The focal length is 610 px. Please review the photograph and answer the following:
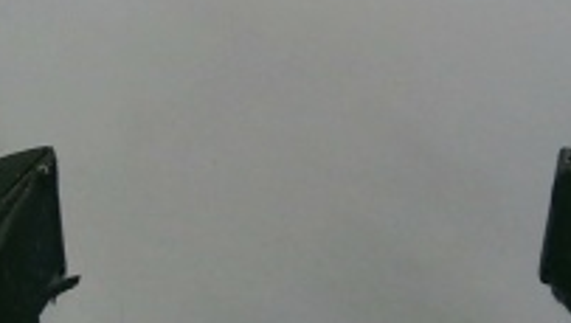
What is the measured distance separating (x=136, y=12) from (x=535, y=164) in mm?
149

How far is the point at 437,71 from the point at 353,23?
3.6cm

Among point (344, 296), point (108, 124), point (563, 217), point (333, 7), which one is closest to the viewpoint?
point (563, 217)

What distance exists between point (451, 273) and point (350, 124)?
5.7cm

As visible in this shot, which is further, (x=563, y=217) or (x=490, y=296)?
(x=490, y=296)

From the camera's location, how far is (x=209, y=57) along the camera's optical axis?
21.6cm

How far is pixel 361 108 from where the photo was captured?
0.210m

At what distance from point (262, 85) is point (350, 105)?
0.101ft

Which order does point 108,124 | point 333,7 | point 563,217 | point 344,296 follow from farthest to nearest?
point 333,7 → point 108,124 → point 344,296 → point 563,217

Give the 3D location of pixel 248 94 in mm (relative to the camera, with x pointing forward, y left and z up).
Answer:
(209, 13, 23)

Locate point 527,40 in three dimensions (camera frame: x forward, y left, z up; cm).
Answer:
(22.7, -8.8, 4.4)

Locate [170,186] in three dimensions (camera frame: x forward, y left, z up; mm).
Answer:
(191, 37, -8)

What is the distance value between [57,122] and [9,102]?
1.9 cm

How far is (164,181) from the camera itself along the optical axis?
19.2cm

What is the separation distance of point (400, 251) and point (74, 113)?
115 millimetres

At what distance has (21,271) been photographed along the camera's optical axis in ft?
0.258

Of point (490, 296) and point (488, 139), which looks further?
point (488, 139)

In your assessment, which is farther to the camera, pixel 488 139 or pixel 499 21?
pixel 499 21

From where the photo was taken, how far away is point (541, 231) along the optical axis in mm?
191

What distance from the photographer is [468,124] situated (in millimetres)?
208

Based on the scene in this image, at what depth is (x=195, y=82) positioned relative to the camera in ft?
0.692

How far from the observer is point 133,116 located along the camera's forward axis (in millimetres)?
203

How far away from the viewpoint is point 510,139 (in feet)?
0.677
